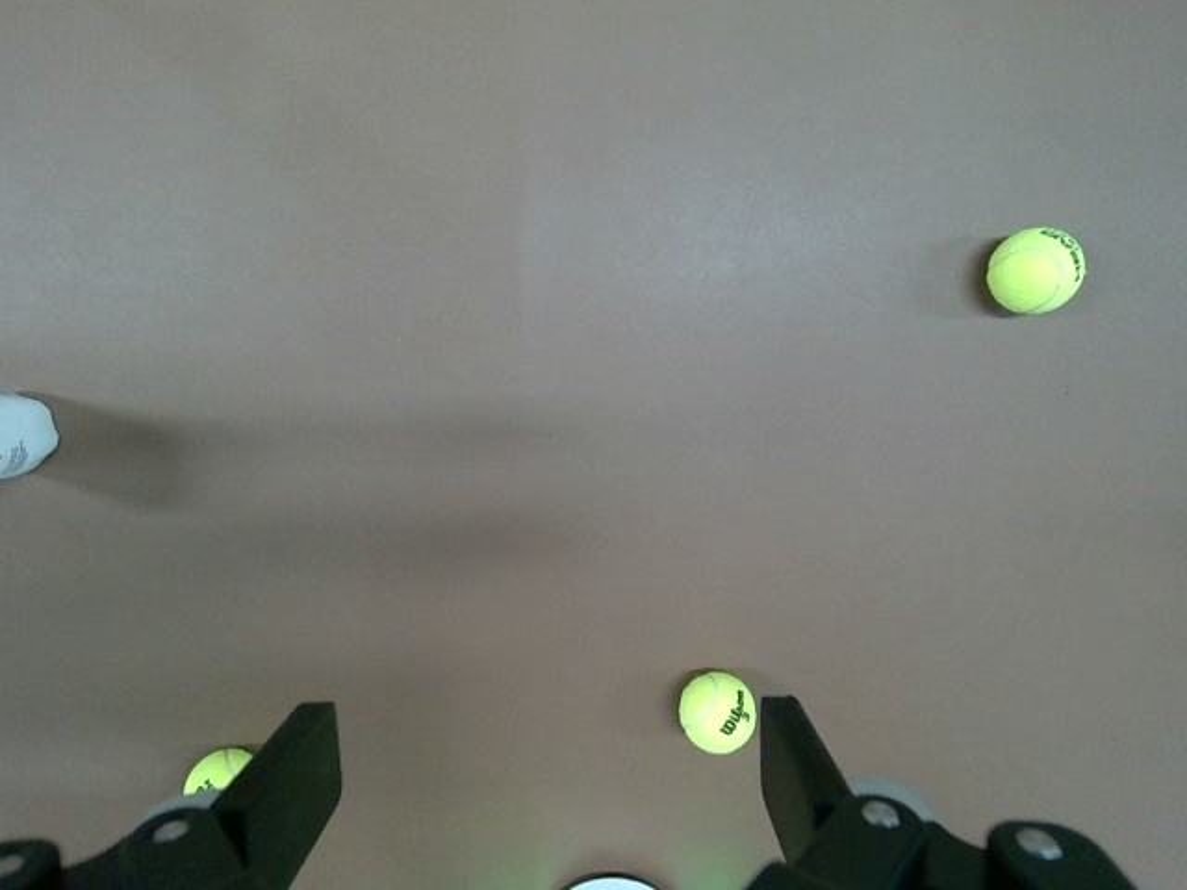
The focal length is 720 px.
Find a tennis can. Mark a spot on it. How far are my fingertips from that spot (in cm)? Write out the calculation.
Where the fingertips would meet: at (550, 709), depth ≈ 16.4 cm
Tennis can: at (23, 434), depth ≈ 58.8 cm
Ahead = object depth − fingertip depth = 58.8 − 16.4 = 42.4 cm
Right of the fingertips ≈ -46.5 cm
Down from the fingertips ≈ -7.1 cm
Straight-line distance = √(ahead² + right² + down²) = √(42.4² + (-46.5)² + (-7.1)²) = 63.3 cm
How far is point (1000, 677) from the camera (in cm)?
67.1
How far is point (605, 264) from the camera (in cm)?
60.6
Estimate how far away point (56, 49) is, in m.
0.577
